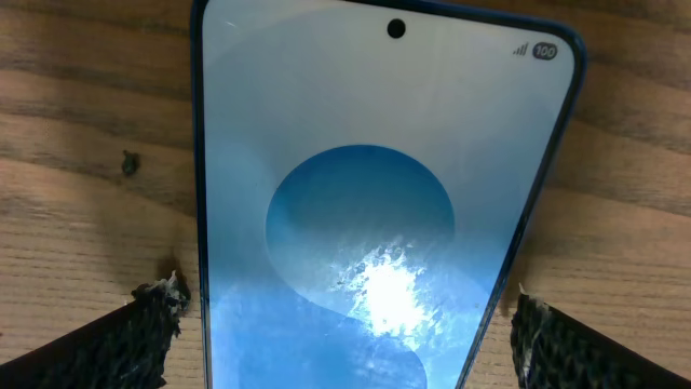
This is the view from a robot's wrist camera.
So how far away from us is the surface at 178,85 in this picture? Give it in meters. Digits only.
0.079

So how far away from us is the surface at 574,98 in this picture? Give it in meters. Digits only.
0.081

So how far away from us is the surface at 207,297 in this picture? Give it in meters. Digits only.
0.095

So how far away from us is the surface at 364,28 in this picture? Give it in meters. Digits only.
0.069

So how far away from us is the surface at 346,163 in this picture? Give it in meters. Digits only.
0.079

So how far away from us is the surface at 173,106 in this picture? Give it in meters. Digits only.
0.080

